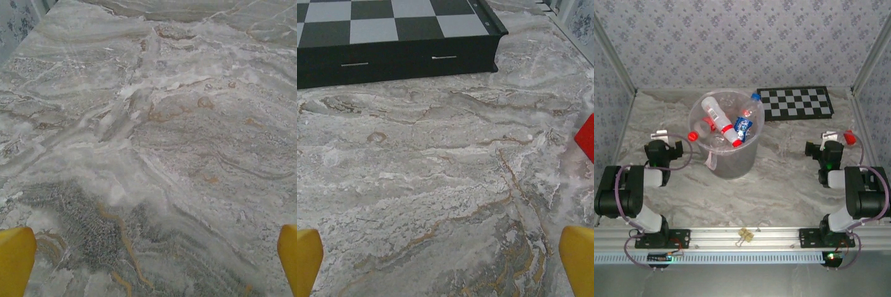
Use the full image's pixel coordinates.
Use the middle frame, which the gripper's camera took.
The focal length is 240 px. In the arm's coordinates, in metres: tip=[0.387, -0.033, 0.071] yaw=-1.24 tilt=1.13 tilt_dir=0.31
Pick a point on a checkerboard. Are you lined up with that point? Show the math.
Checkerboard: at (364, 37)
Where the gripper would land, going straight down: (438, 273)
Error right in the image ≈ -0.062 m
Error up in the image ≈ 0.169 m
Image right, in the arm's axes = (cos(yaw), sin(yaw)) = (cos(-1.24), sin(-1.24)) = (0.325, -0.946)
Image up, in the arm's axes = (-sin(yaw), cos(yaw)) = (0.946, 0.325)
Move = error right · image right + error up · image up = -0.062 · (0.325, -0.946) + 0.169 · (0.946, 0.325) = (0.140, 0.114) m
Goal = tip + move = (0.387, -0.033) + (0.140, 0.114) = (0.527, 0.081) m
Length of the move = √(0.140² + 0.114²) = 0.181 m
Lined up (within 0.02 m)? 0.181 ≥ 0.02, so no
